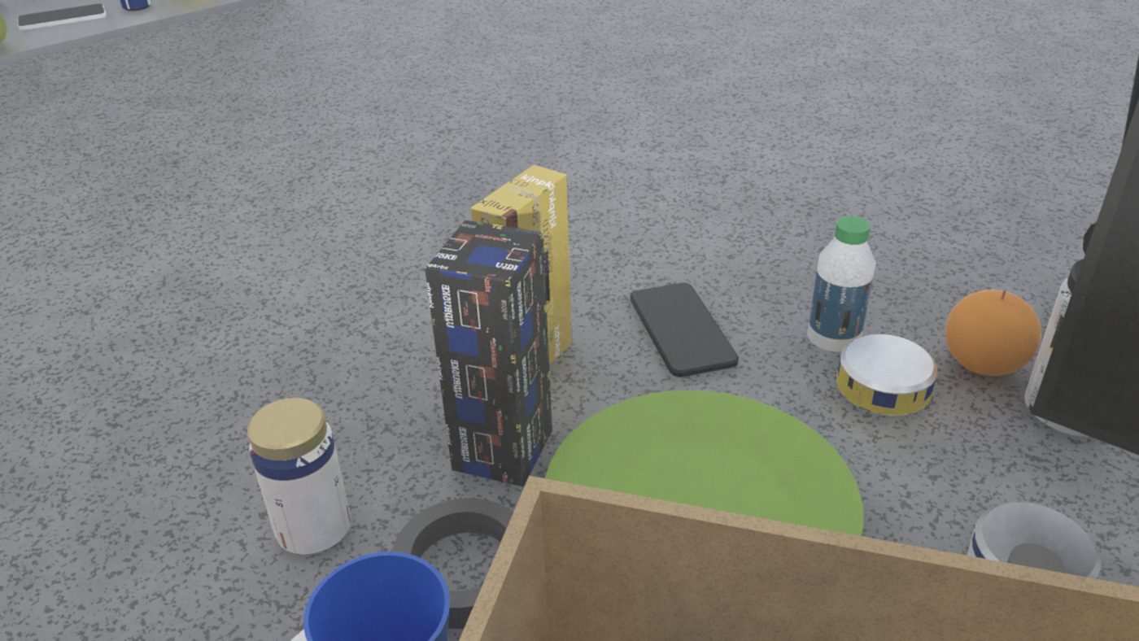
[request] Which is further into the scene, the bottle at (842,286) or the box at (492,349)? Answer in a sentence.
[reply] The more distant is the bottle.
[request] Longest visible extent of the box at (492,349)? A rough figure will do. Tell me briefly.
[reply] 22 centimeters or so.
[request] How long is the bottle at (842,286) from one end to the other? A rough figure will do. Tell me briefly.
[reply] Estimated 14 centimeters.
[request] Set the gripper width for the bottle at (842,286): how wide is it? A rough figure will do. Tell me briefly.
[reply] roughly 5 centimeters
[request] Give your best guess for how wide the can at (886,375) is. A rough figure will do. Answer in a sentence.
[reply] That'd be about 8 centimeters.
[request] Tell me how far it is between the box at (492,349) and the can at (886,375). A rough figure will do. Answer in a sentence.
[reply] That's roughly 37 centimeters.
